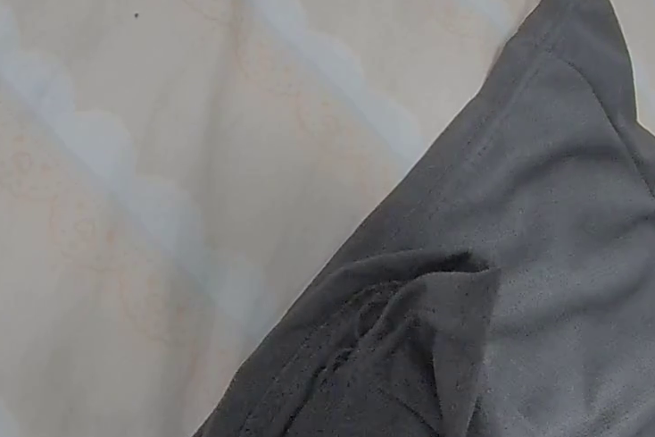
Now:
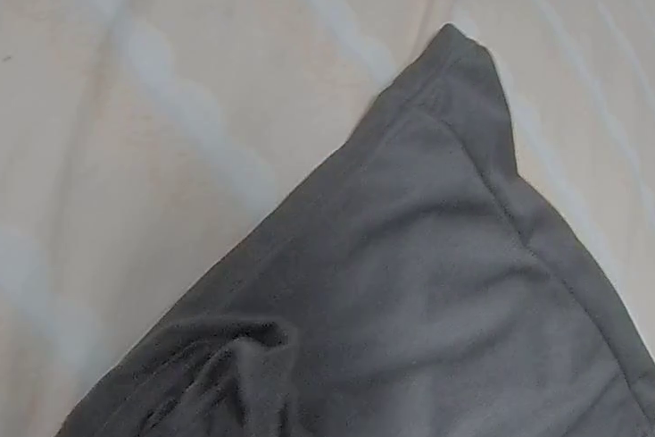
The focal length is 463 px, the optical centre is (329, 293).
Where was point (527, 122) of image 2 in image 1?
[637, 71]
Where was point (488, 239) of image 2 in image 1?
[621, 185]
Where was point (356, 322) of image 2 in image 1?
[512, 268]
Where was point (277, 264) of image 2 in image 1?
[433, 209]
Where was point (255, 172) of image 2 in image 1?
[400, 119]
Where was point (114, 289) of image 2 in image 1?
[272, 241]
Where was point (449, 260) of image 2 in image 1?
[589, 205]
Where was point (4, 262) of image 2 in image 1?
[152, 216]
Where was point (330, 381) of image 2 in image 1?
[492, 329]
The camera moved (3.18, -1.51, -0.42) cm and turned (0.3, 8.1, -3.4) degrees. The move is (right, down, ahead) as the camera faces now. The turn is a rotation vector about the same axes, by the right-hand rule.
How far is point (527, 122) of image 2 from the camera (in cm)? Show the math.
Match in image 1: (637, 71)
Lens distortion: too large to triangulate
Depth ≈ 22.3 cm
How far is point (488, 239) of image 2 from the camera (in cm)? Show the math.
Match in image 1: (621, 185)
Lens distortion: too large to triangulate
Depth ≈ 19.6 cm
